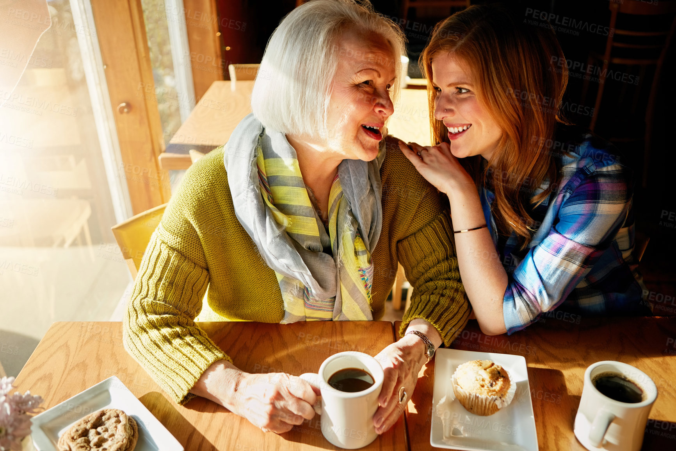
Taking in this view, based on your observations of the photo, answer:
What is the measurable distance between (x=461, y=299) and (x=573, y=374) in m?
0.32

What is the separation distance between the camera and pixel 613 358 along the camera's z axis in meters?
1.20

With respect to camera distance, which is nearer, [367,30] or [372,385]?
[372,385]

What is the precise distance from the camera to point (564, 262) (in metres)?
1.26

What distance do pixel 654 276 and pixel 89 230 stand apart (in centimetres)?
324

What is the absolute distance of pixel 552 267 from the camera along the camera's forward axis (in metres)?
1.27

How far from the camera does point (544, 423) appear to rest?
103 centimetres

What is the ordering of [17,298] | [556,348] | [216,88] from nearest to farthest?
[556,348] < [17,298] < [216,88]

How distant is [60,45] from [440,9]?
191 inches

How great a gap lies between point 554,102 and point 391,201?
1.66ft

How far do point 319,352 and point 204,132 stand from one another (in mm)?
1809

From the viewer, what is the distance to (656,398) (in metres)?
0.96

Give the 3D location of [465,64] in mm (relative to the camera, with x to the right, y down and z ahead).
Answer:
(333, -419, 1316)

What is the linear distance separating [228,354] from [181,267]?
25cm

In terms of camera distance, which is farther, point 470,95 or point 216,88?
point 216,88

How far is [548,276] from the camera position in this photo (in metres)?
1.27

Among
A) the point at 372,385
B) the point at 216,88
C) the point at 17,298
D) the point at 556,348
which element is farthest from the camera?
the point at 216,88

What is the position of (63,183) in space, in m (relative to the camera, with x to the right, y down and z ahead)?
(-1.25, -0.19, 2.31)

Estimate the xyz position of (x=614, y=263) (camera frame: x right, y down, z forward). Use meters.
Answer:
(0.78, 0.11, 1.43)

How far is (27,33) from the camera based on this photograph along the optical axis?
1.36 m

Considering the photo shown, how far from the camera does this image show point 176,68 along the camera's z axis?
3.55 m

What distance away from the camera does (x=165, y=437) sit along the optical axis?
3.15 ft

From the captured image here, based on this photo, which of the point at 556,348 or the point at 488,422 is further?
the point at 556,348
